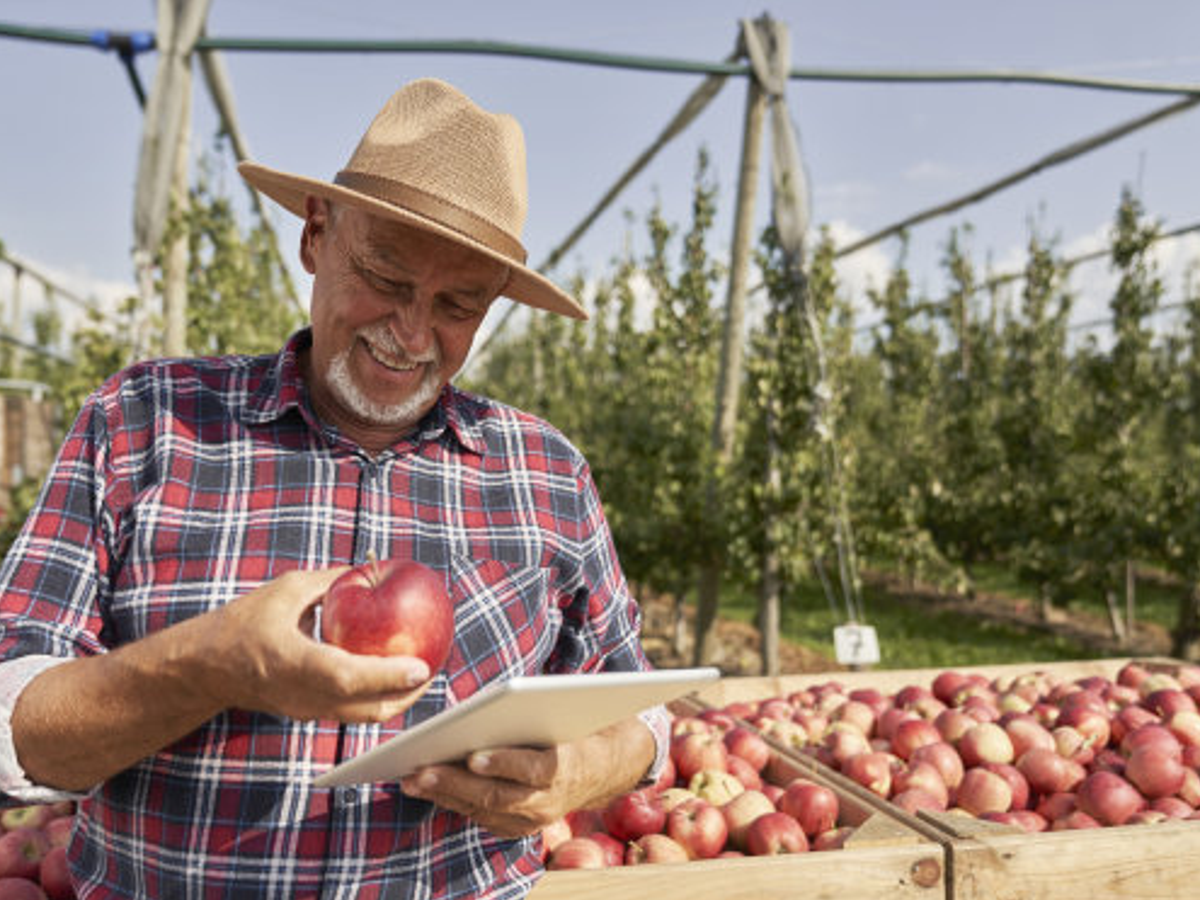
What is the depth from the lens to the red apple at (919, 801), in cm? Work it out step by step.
Edges: (890, 799), (948, 799)
Physical size parallel to the image plane ≈ 15.8 cm
Size in the image = 948 - 890 = 58 px
Focal length ≈ 950 px
Depth = focal length * physical size / size in the image = 950 * 15.8 / 58 = 258.8 cm
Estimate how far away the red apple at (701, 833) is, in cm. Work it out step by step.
Edges: (665, 828), (728, 828)
Physical size parallel to the image plane ≈ 16.0 cm
Size in the image = 728 - 665 = 63 px
Depth = focal length * physical size / size in the image = 950 * 16.0 / 63 = 241.3 cm
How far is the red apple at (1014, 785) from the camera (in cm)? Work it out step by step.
Edges: (997, 764), (1027, 809)
Physical size parallel to the image plane ≈ 15.6 cm
Size in the image = sqrt((1027 - 997)^2 + (809 - 764)^2) = 54 px
Depth = focal length * physical size / size in the image = 950 * 15.6 / 54 = 274.4 cm
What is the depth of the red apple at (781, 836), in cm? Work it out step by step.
Edges: (743, 841), (808, 837)
Physical size parallel to the image plane ≈ 15.9 cm
Size in the image = sqrt((808 - 743)^2 + (841 - 837)^2) = 65 px
Depth = focal length * physical size / size in the image = 950 * 15.9 / 65 = 232.4 cm
